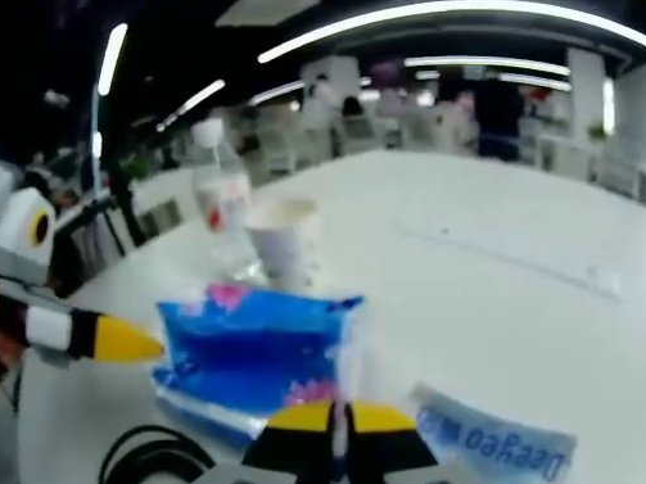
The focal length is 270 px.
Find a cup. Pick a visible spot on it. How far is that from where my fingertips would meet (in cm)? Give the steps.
Where the fingertips would meet: at (358, 392), depth ≈ 12.8 cm
Cup: at (281, 247), depth ≈ 20.8 cm
Ahead = object depth - fingertip depth = 20.8 - 12.8 = 8.0 cm
Right of the fingertips ≈ -5.3 cm
Down from the fingertips ≈ -8.2 cm
Total distance = sqrt(ahead^2 + right^2 + down^2) = sqrt(8.0^2 + (-5.3)^2 + (-8.2)^2) = 12.6 cm
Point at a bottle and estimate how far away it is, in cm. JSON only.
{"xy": [222, 186], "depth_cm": 23.8}
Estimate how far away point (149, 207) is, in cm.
152.5
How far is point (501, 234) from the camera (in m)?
0.305
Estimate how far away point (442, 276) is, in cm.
25.3
